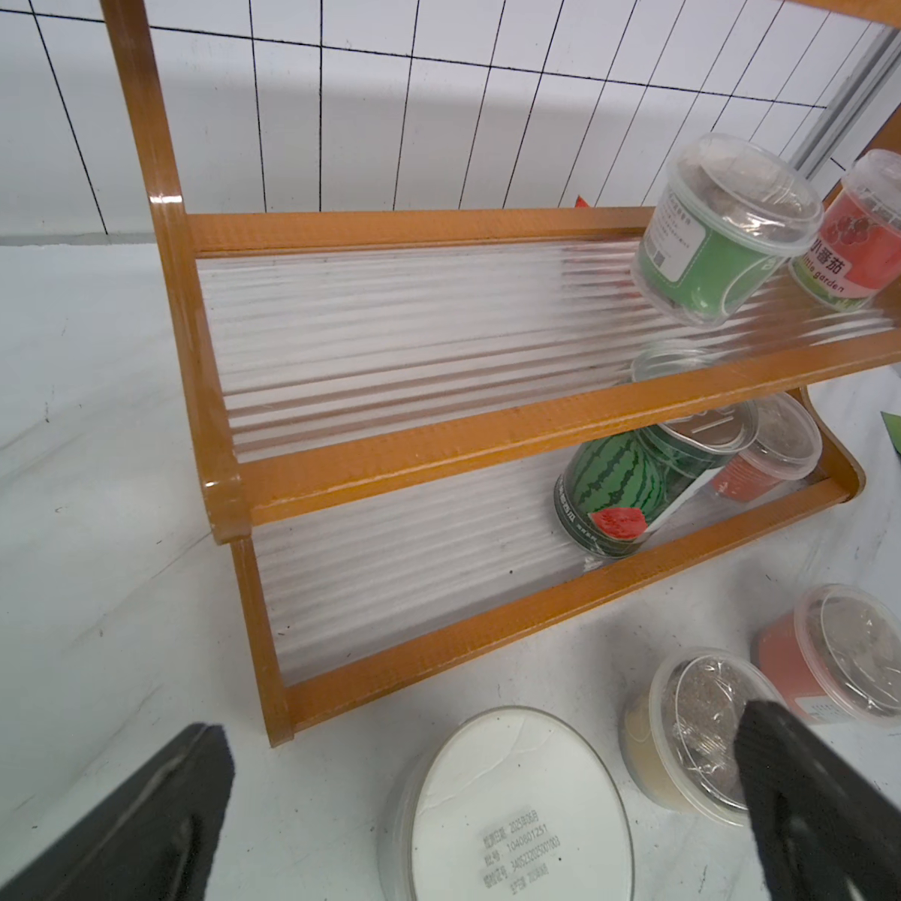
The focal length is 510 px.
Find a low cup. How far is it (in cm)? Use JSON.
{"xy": [777, 459], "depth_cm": 34.6}
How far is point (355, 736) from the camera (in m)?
0.269
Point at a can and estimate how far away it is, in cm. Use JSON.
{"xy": [620, 492], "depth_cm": 29.5}
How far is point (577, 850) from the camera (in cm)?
18.1
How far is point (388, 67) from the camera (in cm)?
41.6
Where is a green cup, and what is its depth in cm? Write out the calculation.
Location: (722, 226)
Edges: (667, 165), (765, 280)
Apparent size = sqrt((765 - 667)^2 + (280 - 165)^2) = 151 px
Actual size: about 7.0 cm
Distance = focal length * actual size / apparent size = 510 * 7.0 / 151 = 23.6 cm
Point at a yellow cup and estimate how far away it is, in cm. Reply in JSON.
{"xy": [692, 739], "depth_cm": 25.4}
